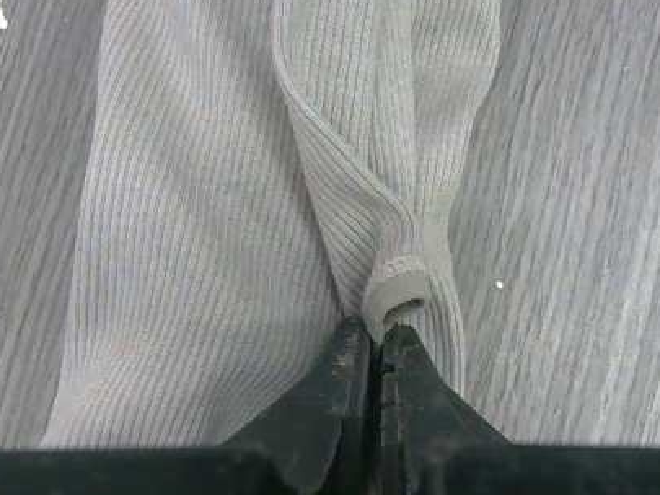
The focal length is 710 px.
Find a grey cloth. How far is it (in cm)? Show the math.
Location: (300, 35)
Endpoints: (93, 141), (458, 178)
Size in pixels = sqrt((458 - 93)^2 + (178 - 141)^2) = 367 px
True size ≈ 7.3 cm
Depth = focal length * true size / size in pixels = 710 * 7.3 / 367 = 14.1 cm
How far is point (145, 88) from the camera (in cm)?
13.9
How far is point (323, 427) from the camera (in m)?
0.087
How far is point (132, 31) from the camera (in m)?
0.141
